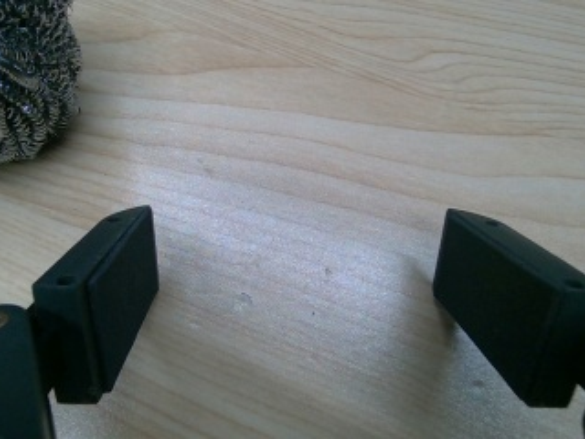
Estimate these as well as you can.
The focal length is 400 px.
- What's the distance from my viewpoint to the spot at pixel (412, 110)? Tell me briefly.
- Approximately 0.136 metres.
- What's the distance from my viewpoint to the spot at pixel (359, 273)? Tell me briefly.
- Approximately 0.108 metres.
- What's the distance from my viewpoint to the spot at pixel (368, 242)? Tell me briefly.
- Approximately 0.113 metres.
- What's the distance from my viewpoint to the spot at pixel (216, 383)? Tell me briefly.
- Approximately 0.093 metres.
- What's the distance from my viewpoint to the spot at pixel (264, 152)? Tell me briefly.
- Approximately 0.124 metres.
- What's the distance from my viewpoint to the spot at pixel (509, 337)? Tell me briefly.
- Approximately 0.073 metres.
